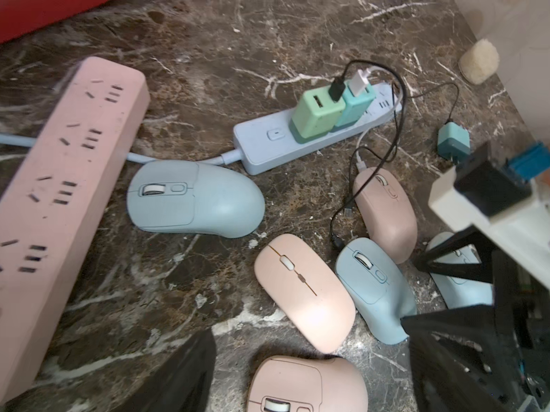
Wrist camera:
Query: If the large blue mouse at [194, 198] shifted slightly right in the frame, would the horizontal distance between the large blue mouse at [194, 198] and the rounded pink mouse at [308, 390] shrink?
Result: Yes
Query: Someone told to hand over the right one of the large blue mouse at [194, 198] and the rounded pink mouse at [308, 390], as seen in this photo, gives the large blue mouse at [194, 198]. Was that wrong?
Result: Yes
